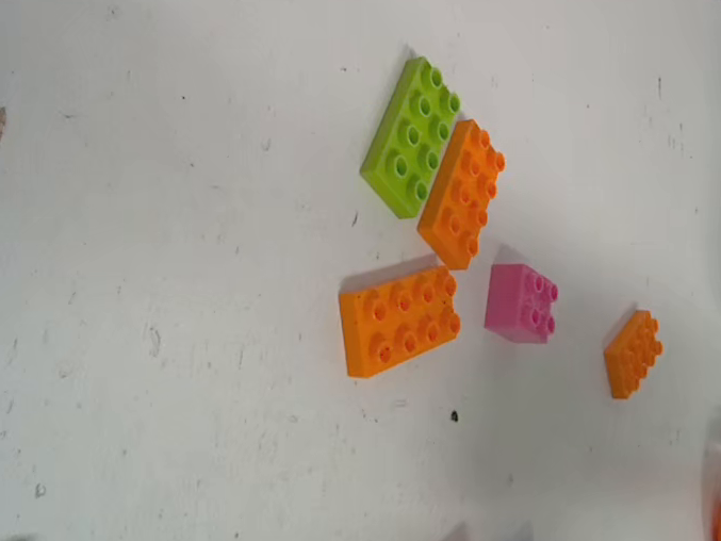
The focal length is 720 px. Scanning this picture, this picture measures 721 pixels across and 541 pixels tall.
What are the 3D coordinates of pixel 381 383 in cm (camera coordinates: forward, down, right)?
(31.3, 4.4, 1.0)

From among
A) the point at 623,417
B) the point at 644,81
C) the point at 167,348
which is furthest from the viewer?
the point at 644,81

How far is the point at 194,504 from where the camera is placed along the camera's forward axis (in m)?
0.242

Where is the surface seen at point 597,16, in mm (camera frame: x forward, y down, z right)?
(488, -168, 168)

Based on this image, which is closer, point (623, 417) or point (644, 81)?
point (623, 417)

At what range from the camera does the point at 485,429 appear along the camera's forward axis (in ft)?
1.216

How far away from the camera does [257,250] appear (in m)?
0.261

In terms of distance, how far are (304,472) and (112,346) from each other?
0.306 ft

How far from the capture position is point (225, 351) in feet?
0.822

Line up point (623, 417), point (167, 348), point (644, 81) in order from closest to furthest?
point (167, 348)
point (623, 417)
point (644, 81)

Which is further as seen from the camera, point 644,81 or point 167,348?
point 644,81

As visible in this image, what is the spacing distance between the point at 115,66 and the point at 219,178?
0.051m

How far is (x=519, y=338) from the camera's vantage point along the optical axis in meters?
0.380

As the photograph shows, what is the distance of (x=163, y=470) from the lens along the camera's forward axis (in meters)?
0.234

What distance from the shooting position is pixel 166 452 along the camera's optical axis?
0.234 meters

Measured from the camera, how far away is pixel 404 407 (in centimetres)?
32.4

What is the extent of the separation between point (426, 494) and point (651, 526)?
0.263 m

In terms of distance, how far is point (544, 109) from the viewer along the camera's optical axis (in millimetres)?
426

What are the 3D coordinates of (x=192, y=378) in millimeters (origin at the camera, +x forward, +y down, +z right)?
(241, 33, -55)

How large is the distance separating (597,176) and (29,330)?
1.253 feet

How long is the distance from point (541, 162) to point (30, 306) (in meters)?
0.307

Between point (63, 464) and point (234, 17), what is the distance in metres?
0.149
